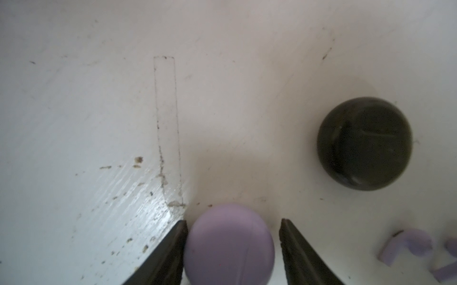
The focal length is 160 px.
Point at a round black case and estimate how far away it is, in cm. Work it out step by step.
Position in the image: (365, 143)
Edges: (364, 97), (364, 190)
Size in pixels = 190 - 97 = 93 px
Actual size ≈ 4.8 cm
Distance = focal length · actual size / size in pixels = 160 · 4.8 / 93 = 8.3 cm
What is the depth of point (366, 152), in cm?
8.5
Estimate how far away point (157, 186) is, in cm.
9.6
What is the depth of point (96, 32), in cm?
8.9
